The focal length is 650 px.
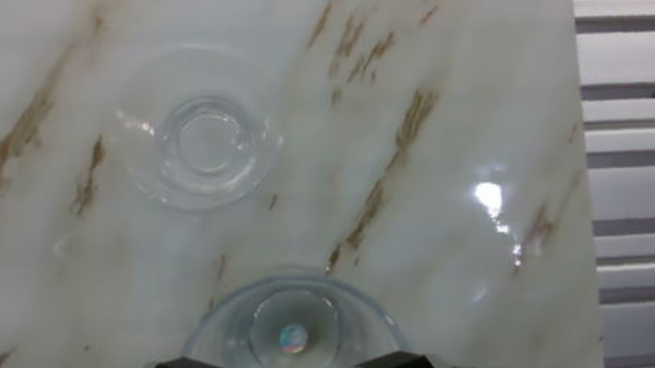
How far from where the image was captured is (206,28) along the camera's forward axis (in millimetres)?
367

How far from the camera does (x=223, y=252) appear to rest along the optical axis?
364 mm

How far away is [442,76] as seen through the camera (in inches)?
14.99

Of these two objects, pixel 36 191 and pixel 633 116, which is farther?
pixel 633 116

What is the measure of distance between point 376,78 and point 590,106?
12.8 cm

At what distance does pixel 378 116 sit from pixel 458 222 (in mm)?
76

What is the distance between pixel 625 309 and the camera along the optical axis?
39.1 cm

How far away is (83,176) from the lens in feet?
1.172

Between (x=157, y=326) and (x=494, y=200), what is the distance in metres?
0.204

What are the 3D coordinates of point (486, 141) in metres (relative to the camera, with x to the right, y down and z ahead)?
(0.092, -0.025, 0.382)

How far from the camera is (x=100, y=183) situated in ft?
1.175

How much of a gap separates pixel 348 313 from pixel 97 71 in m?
0.195

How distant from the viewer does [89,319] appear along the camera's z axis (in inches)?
13.97

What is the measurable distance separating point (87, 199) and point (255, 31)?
0.435 ft

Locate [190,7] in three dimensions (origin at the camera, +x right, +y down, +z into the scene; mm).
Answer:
(-77, -99, 366)

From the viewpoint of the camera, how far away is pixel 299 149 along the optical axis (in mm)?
371

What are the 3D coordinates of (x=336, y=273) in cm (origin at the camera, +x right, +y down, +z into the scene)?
(0.5, 5.0, 37.1)

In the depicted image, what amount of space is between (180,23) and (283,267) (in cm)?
14.9

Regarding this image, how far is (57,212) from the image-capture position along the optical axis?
35.5cm

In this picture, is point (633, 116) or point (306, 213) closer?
point (306, 213)
